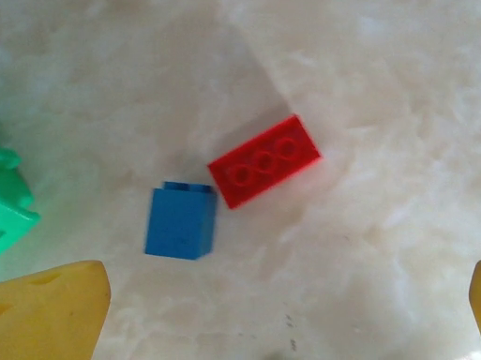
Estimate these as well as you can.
If the robot must leave behind whichever item appears nearer the top of the photo, which of the red lego at (280, 151) or the blue lego at (180, 232) does it take?
The blue lego
Sweeping your gaze from the left side of the picture, which of the blue lego at (180, 232) or the red lego at (280, 151) would you notice earlier?
The blue lego
Is it untrue that the red lego at (280, 151) is not right of the blue lego at (180, 232)?
Yes
